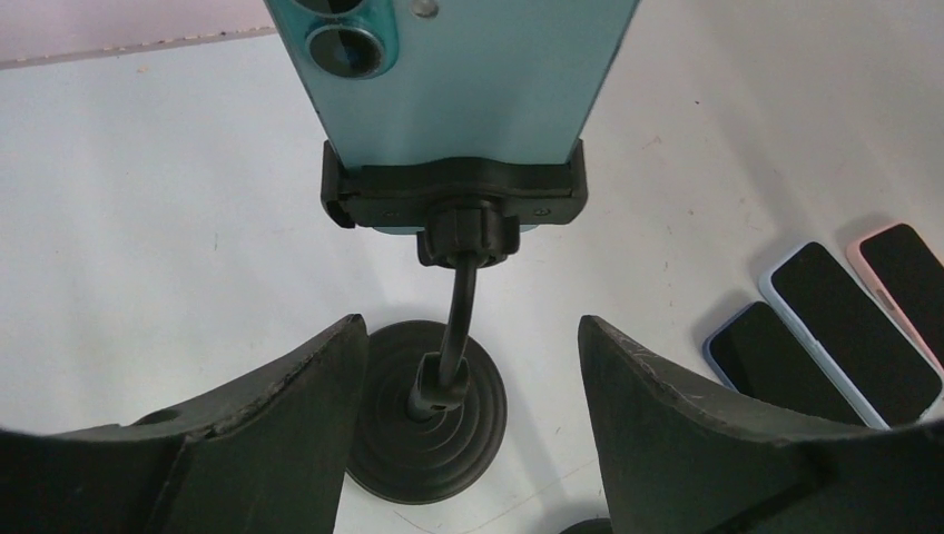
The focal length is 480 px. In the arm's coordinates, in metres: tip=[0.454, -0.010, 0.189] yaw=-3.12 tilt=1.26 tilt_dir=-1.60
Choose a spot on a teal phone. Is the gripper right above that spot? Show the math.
Teal phone: pixel (443, 78)
Spot straight below the gripper: (467, 325)
Error right in the picture ≈ -0.012 m
Error up in the picture ≈ 0.042 m
Picture right, in the arm's axes = (cos(yaw), sin(yaw)) = (cos(-3.12), sin(-3.12)) = (-1.000, -0.022)
Picture up, in the arm's axes = (-sin(yaw), cos(yaw)) = (0.022, -1.000)
Move = error right * picture right + error up * picture up = -0.012 * (-1.000, -0.022) + 0.042 * (0.022, -1.000) = (0.013, -0.042) m
New position = tip + move = (0.454, -0.010) + (0.013, -0.042) = (0.467, -0.052) m
Length of the move = sqrt(0.013^2 + (-0.042)^2) = 0.044 m
Lined up (within 0.02 m)? 0.044 >= 0.02, so no
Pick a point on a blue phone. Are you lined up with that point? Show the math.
Blue phone: pixel (886, 378)
Spot straight below the gripper: (467, 325)
Error right in the picture ≈ 0.344 m
Error up in the picture ≈ 0.014 m (measured in the arm's xy plane; from this camera angle, the point appears below the landing spot)
Picture right, in the arm's axes = (cos(yaw), sin(yaw)) = (cos(-3.12), sin(-3.12)) = (-1.000, -0.022)
Picture up, in the arm's axes = (-sin(yaw), cos(yaw)) = (0.022, -1.000)
Move = error right * picture right + error up * picture up = 0.344 * (-1.000, -0.022) + 0.014 * (0.022, -1.000) = (-0.344, -0.022) m
New position = tip + move = (0.454, -0.010) + (-0.344, -0.022) = (0.110, -0.032) m
Length of the move = sqrt((-0.344)^2 + (-0.022)^2) = 0.345 m
Lined up (within 0.02 m)? 0.345 >= 0.02, so no
